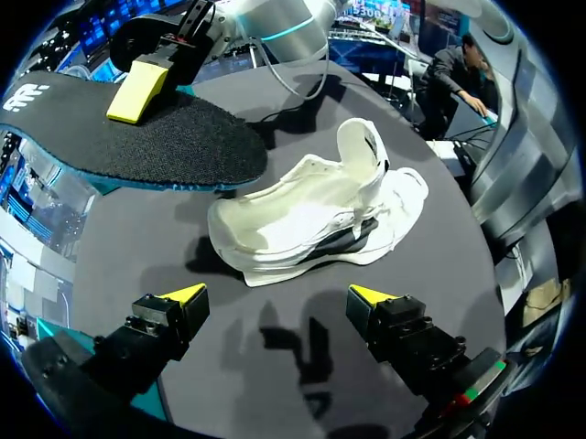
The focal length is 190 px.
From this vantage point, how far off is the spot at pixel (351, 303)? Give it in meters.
0.106 m or so.
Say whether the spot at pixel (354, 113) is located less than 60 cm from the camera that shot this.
yes
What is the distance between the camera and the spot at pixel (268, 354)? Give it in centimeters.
Approximately 19.7 cm.
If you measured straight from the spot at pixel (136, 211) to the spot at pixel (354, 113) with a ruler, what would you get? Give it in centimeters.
The distance is about 56.6 cm.
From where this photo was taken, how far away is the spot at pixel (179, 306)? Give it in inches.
Somewhere near 2.7 in.
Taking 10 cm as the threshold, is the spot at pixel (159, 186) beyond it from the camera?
no
